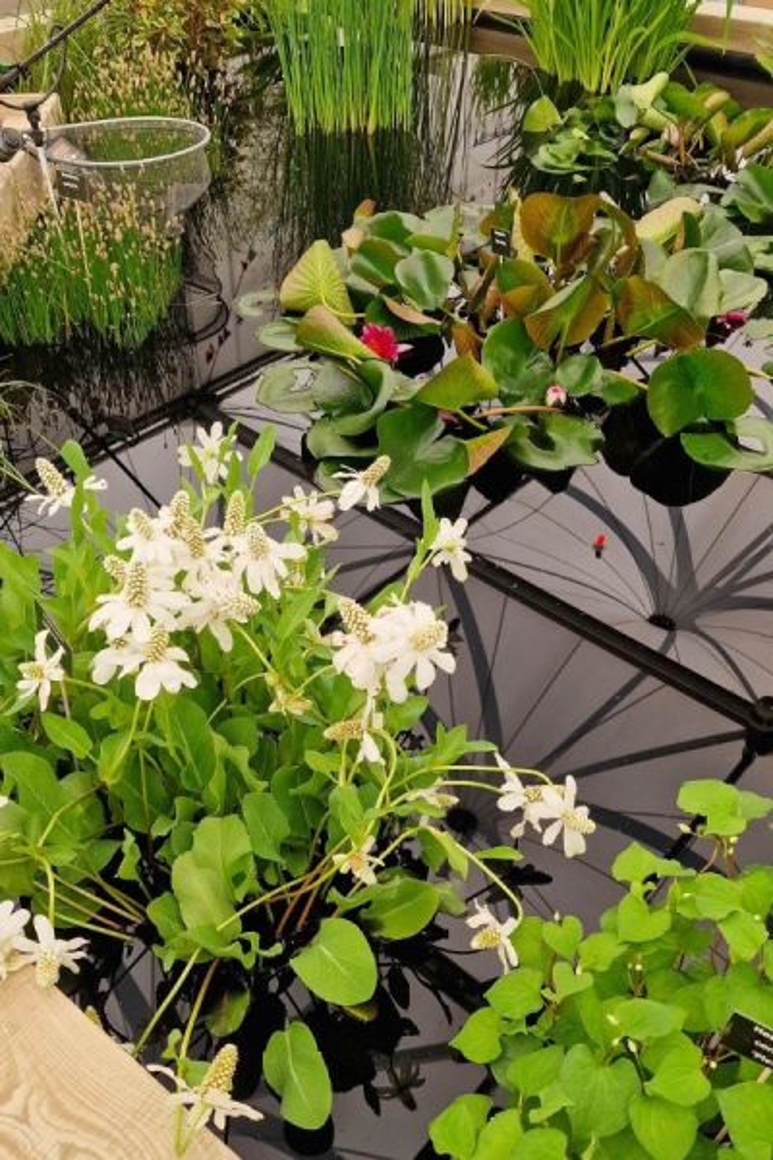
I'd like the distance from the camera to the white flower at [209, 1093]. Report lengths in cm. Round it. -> 66 centimetres.
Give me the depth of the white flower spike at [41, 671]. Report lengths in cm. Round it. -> 75 centimetres.
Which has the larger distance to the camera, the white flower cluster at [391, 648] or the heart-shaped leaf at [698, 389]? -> The heart-shaped leaf.
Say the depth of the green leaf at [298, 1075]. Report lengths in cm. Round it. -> 77 centimetres.
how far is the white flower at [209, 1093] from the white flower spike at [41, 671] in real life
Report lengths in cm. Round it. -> 22 centimetres.
